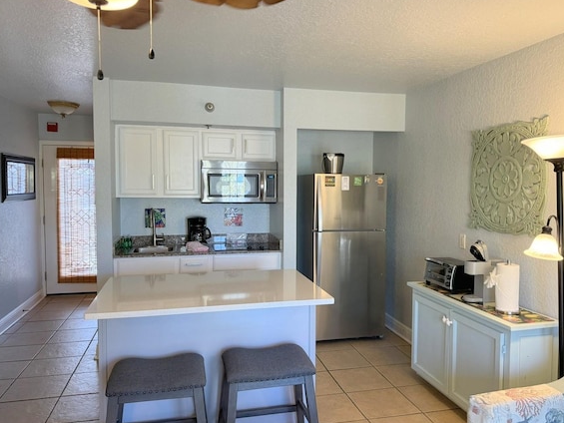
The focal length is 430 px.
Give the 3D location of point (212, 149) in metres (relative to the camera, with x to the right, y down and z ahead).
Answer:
(-0.68, -0.61, 4.26)

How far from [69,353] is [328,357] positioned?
233cm

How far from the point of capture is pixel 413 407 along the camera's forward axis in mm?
2963

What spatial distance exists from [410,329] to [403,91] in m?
2.31

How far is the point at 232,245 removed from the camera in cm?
458

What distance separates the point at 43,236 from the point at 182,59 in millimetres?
3909

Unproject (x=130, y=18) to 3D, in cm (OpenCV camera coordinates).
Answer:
(-82, -105, 236)

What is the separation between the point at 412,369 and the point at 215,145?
270 cm

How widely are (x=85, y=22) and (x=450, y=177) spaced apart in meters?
2.82

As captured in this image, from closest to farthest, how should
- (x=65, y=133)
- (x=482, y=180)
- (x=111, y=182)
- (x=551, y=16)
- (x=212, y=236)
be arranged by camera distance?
(x=551, y=16) < (x=482, y=180) < (x=111, y=182) < (x=212, y=236) < (x=65, y=133)

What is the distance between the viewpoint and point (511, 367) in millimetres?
2384

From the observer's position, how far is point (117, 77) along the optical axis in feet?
12.0

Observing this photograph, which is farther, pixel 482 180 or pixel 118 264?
pixel 118 264

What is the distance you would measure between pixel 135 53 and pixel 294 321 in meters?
2.10

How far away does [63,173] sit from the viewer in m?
5.86

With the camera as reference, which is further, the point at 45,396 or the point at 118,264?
the point at 118,264

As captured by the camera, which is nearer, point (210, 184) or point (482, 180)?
point (482, 180)

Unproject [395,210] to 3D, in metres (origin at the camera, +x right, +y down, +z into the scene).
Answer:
(1.19, -0.02, 4.45)

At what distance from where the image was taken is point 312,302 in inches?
90.5

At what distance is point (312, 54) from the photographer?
2.97 m

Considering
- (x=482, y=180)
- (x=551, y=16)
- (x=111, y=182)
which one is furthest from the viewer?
(x=111, y=182)

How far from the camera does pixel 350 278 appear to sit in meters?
4.17

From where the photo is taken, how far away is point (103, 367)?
2.33 meters
